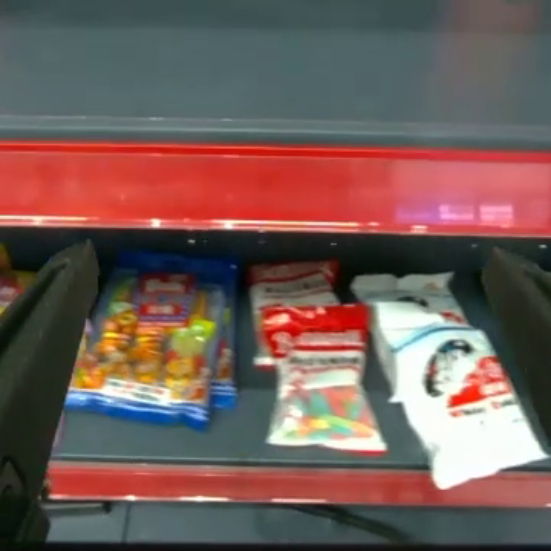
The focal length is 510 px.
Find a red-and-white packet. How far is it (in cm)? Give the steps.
Position in the image: (323, 415)
Endpoints: (319, 307), (326, 446)
Apparent size = sqrt((326 - 319)**2 + (446 - 307)**2) = 139 px
Real size ~ 14.1 cm
Depth = focal length * real size / apparent size = 510 * 14.1 / 139 = 51.7 cm
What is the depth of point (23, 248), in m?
0.59
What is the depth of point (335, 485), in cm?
45.6
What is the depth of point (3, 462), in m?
0.08
